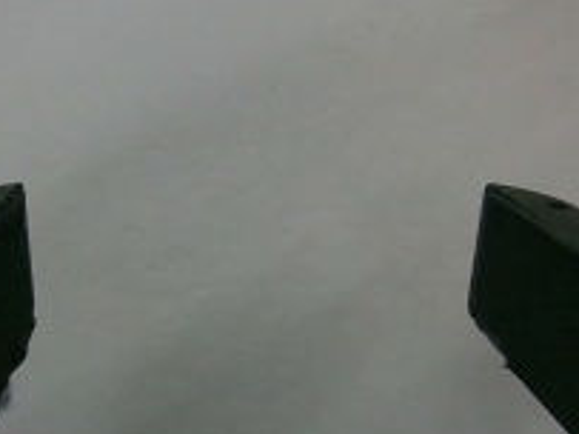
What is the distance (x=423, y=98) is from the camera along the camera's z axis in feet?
0.539

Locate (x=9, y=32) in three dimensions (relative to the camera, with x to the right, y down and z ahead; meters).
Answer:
(-0.084, -0.056, 0.174)

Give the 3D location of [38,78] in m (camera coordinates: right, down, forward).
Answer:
(-0.072, -0.040, 0.167)

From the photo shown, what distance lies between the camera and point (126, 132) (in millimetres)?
160

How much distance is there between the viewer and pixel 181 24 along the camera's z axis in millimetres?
176

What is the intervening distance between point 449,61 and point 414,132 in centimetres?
2.5

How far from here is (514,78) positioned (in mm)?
167

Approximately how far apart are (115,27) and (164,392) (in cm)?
10.6

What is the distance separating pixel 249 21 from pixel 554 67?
0.082 metres

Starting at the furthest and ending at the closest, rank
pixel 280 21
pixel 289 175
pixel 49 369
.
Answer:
1. pixel 280 21
2. pixel 289 175
3. pixel 49 369

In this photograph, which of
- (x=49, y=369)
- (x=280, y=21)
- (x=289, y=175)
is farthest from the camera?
(x=280, y=21)

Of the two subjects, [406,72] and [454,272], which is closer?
[454,272]

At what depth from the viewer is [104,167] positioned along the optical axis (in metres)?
0.155

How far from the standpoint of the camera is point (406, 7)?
17.8 cm

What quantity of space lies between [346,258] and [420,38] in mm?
68

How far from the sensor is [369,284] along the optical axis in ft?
0.472

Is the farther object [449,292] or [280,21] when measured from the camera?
[280,21]

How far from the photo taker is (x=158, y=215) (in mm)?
150

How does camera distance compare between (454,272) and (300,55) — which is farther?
(300,55)

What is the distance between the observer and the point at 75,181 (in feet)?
0.504

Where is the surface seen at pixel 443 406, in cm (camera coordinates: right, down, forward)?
(3.1, 3.8, 13.4)

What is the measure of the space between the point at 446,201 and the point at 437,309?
2.7cm
